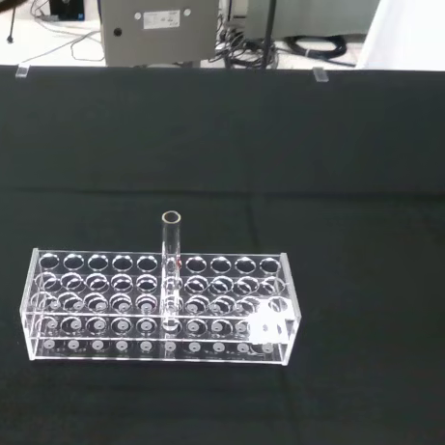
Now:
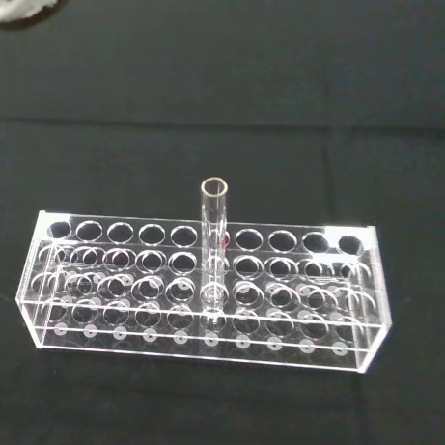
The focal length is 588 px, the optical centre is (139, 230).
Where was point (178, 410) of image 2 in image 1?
[146, 399]
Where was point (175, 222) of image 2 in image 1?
[139, 254]
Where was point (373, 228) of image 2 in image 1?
[285, 254]
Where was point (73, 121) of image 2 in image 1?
[49, 189]
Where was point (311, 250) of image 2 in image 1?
[242, 270]
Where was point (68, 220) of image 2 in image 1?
[56, 255]
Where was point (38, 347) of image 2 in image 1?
[31, 358]
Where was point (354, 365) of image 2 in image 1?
[279, 358]
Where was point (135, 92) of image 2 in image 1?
[98, 167]
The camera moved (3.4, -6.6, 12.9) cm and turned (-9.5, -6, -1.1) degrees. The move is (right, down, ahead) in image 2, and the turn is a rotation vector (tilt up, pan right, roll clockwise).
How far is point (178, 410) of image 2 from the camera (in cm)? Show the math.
In image 1: (146, 399)
Lens distortion: small
With the camera's turn undone = (146, 399) rotated by (9.5, 6, 1.1) degrees = (205, 299)
Shift in y = 299 - 410 = -111 px
Pixels from centre = 299 - 230 = 69 px
Depth = (focal length * move down - pixels from centre * move ahead) / shift = (588 * (-6.6) - 69 * 12.9) / (-111) = (-3880.8 - 890.1) / (-111) = -4770.9 / (-111) = 43.0 cm
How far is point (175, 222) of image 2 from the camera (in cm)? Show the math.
In image 1: (139, 254)
Lens distortion: small
With the camera's turn undone = (139, 254) rotated by (9.5, 6, 1.1) degrees = (202, 156)
Shift in y = 156 - 222 = -66 px
Pixels from centre = 156 - 230 = -74 px
Depth = (focal length * move down - pixels from centre * move ahead) / shift = (588 * (-6.6) - (-74) * 12.9) / (-66) = (-3880.8 - (-954.6)) / (-66) = -2926.2 / (-66) = 44.3 cm
